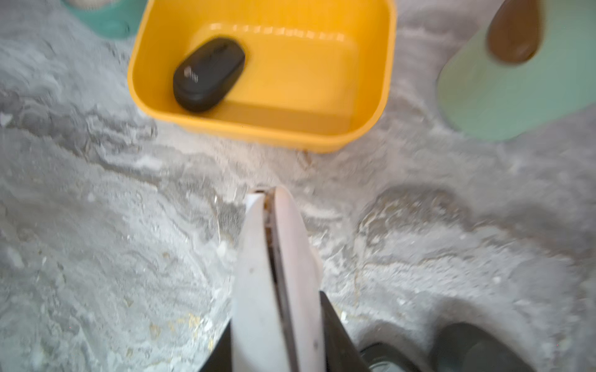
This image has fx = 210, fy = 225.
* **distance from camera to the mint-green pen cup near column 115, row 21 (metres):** 0.281
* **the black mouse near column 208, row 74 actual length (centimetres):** 9.4
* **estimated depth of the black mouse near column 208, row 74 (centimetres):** 22.9
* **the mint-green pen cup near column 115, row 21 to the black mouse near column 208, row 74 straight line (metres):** 0.181
